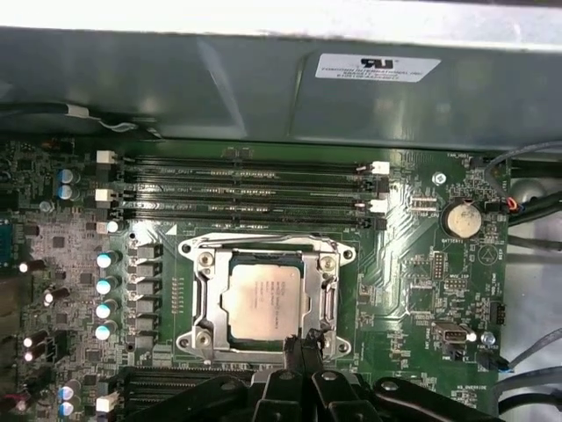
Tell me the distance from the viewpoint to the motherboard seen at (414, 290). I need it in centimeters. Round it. About 21 cm from the camera.
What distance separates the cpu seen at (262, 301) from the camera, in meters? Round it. 0.20 m from the camera.
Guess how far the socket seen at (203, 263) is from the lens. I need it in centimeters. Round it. About 20 cm.
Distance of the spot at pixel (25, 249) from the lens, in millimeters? I'd say 204 mm.
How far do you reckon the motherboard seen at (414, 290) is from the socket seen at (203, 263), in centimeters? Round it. 13 cm
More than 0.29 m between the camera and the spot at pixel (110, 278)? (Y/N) N
